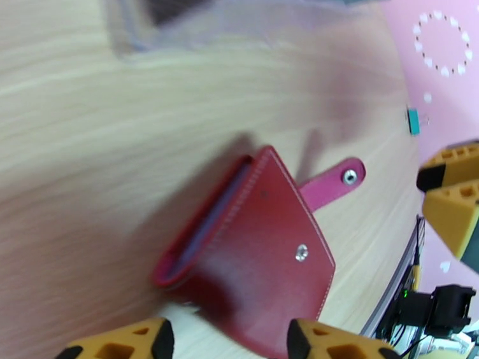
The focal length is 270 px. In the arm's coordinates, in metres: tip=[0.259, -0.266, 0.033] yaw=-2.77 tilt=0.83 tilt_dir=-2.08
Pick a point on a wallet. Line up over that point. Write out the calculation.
Wallet: pixel (251, 260)
Spot straight below the gripper: (211, 319)
Gap right in the image ≈ 0.019 m
Gap up in the image ≈ 0.024 m
Image right, in the arm's axes = (cos(yaw), sin(yaw)) = (cos(-2.77), sin(-2.77)) = (-0.932, -0.363)
Image up, in the arm's axes = (-sin(yaw), cos(yaw)) = (0.363, -0.932)
Move = gap right × image right + gap up × image up = 0.019 × (-0.932, -0.363) + 0.024 × (0.363, -0.932) = (-0.009, -0.029) m
Target = tip + move = (0.259, -0.266) + (-0.009, -0.029) = (0.250, -0.295) m
Distance to move = √((-0.009)² + (-0.029)²) = 0.030 m
Lined up before the move (within 0.02 m)? 0.030 ≥ 0.02, so no
